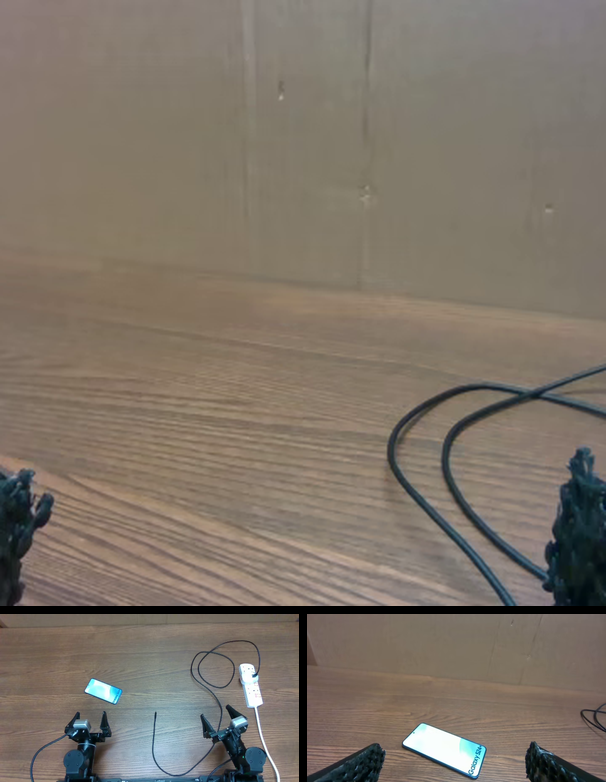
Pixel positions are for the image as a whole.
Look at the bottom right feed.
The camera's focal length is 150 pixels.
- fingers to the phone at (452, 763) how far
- 19.4cm
